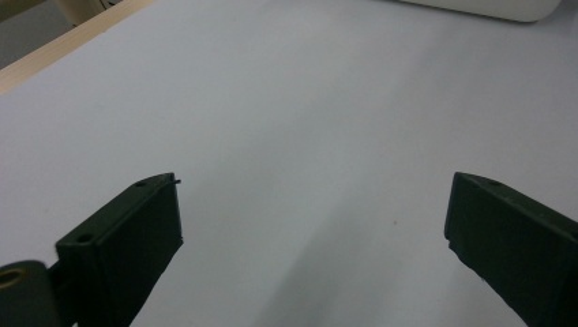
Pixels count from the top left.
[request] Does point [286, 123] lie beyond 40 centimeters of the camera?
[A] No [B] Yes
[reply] [A] No
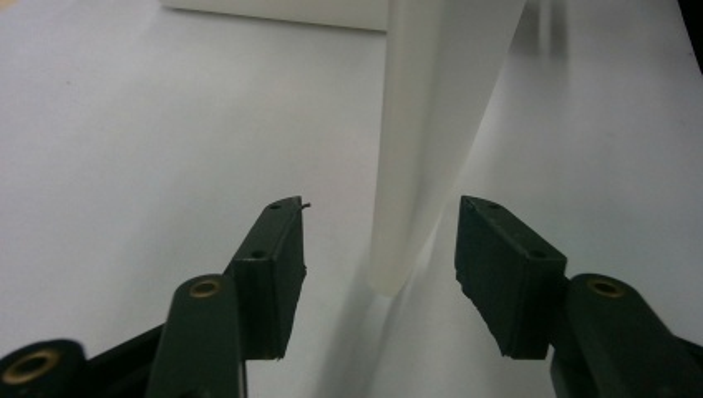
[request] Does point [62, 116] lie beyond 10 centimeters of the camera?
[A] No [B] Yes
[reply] [B] Yes
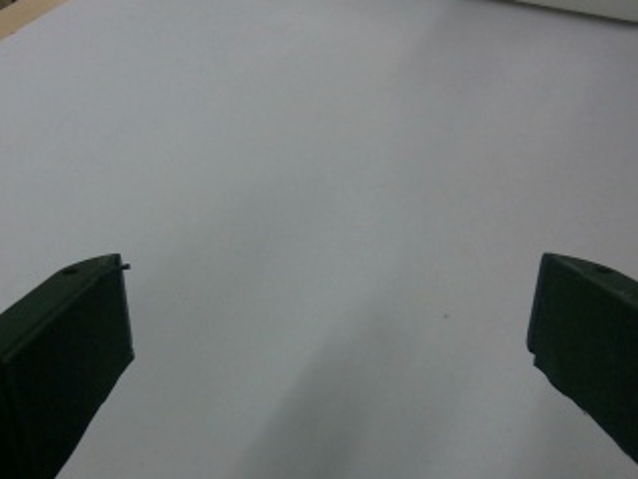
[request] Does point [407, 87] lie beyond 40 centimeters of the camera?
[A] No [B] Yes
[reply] [A] No
